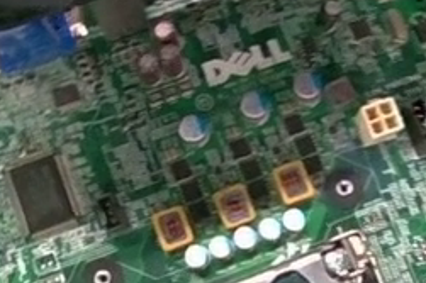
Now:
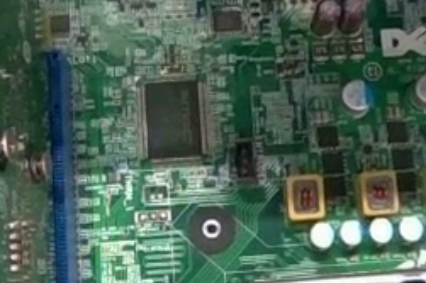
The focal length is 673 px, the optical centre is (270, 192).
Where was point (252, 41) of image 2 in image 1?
[92, 106]
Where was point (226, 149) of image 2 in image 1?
[94, 207]
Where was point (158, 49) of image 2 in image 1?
[13, 137]
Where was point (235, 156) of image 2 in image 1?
[103, 211]
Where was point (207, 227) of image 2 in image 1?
[99, 278]
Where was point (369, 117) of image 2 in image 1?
[212, 142]
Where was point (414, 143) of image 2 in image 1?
[257, 153]
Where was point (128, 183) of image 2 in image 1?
[19, 261]
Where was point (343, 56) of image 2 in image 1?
[176, 96]
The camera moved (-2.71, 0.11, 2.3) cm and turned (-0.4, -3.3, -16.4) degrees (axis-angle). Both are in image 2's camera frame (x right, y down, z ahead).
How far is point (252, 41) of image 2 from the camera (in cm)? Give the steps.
Match in image 1: (92, 106)
Lens distortion: small
Corrected for the turn = (92, 106) rotated by (0.4, 3.3, 16.4) degrees = (164, 62)
Shift in x = 164 − 252 = -88 px
Pixels from centre = 164 − 270 = -106 px
Depth = (focal length × move right − pixels from centre × move ahead) / shift = (673 × (-2.71) − (-106) × 2.3) / (-88) = (-1823.83 − (-243.8)) / (-88) = -1580.03 / (-88) = 18.0 cm
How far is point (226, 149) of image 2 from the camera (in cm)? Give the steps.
Match in image 1: (94, 207)
Lens distortion: small
Corrected for the turn = (94, 207) rotated by (0.4, 3.3, 16.4) degrees = (138, 158)
Shift in x = 138 − 226 = -88 px
Pixels from centre = 138 − 270 = -132 px
Depth = (focal length × move right − pixels from centre × move ahead) / shift = (673 × (-2.71) − (-132) × 2.3) / (-88) = (-1823.83 − (-303.6)) / (-88) = -1520.23 / (-88) = 17.3 cm
